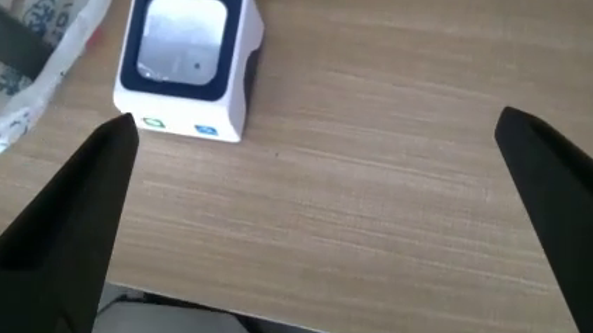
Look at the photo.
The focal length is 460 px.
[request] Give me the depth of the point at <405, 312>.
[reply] It's about 14.1 inches away.
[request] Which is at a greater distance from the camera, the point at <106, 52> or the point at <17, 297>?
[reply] Farther: the point at <106, 52>
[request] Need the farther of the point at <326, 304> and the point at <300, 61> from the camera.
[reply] My answer is the point at <300, 61>.
